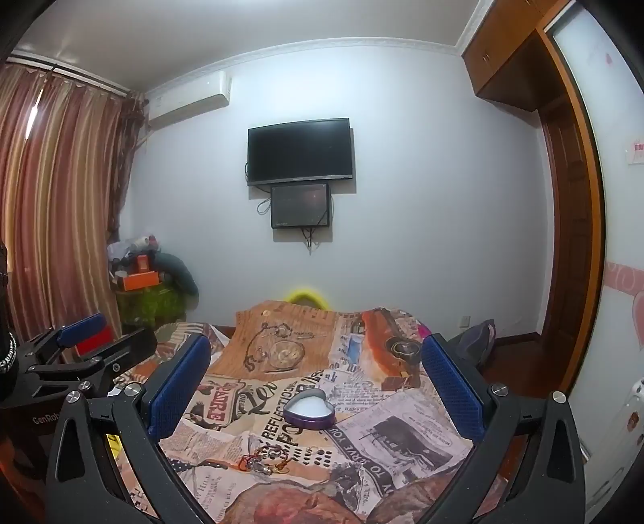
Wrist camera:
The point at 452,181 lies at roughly 4.7 ft from the camera.
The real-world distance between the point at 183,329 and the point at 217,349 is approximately 0.8 ft.
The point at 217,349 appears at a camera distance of 3.7 ft.
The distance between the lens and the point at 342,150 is 4.8 ft.
